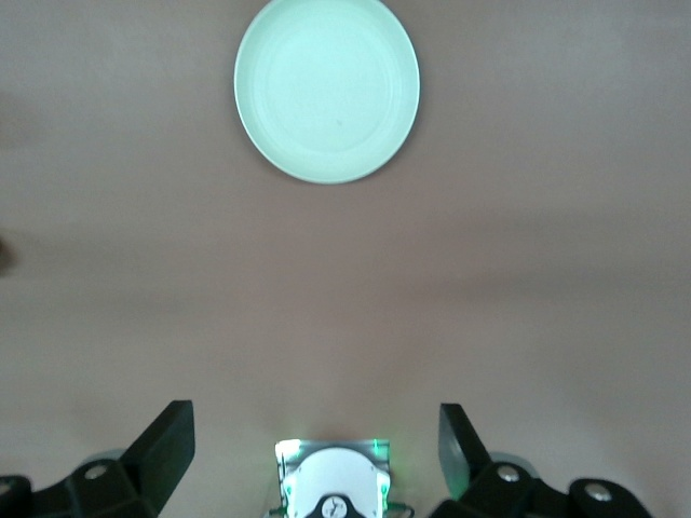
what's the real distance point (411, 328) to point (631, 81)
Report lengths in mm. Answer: 434 mm
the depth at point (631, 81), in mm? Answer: 521 mm
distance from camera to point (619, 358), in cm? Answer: 65 cm
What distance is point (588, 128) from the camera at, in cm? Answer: 54 cm
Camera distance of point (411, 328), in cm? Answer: 64 cm
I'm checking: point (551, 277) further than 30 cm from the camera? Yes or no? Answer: yes
